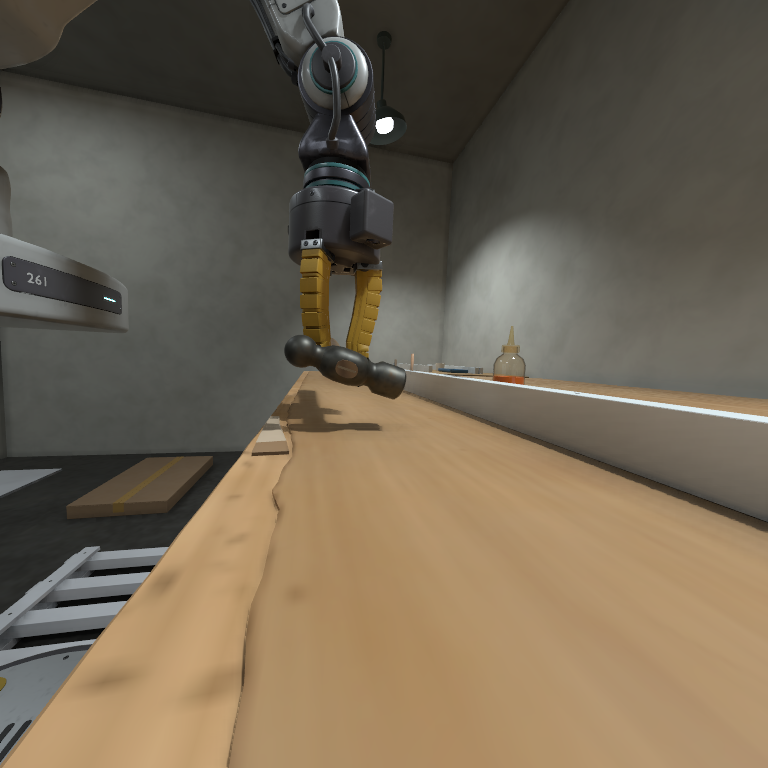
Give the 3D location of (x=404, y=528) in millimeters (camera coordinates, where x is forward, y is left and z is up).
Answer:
(105, -7, -51)

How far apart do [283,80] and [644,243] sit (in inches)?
97.52

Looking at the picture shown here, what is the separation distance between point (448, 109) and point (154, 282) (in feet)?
8.656

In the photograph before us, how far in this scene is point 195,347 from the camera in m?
2.506

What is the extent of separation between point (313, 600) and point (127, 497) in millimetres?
2107

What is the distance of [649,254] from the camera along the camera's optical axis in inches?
45.27

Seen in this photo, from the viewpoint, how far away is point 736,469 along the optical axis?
12.9 cm

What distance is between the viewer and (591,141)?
1.407 metres

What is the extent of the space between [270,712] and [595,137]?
2.051 metres

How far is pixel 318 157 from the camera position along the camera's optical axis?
0.264 metres

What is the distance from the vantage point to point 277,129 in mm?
2503

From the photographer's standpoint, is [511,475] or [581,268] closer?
[511,475]

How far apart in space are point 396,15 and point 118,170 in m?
2.221

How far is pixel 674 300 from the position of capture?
1066 millimetres

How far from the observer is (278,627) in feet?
0.212

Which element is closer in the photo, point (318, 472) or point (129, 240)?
point (318, 472)

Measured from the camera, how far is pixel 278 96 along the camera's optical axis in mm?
2202

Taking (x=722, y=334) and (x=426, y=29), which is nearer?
(x=722, y=334)

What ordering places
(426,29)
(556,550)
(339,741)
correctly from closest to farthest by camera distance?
(339,741) → (556,550) → (426,29)

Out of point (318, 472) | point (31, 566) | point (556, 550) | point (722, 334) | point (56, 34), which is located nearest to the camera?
point (556, 550)

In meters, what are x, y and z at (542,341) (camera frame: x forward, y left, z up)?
(1.680, -0.887, 0.238)

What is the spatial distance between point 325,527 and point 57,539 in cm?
199.2

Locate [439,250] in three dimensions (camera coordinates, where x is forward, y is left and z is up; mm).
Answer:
(2905, -537, 1292)
